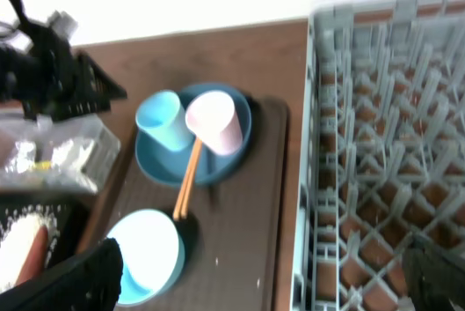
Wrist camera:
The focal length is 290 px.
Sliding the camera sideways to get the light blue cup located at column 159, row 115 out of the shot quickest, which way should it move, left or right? right
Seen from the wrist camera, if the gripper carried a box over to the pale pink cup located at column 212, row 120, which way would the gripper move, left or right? left
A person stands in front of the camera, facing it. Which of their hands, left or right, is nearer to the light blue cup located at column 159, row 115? right
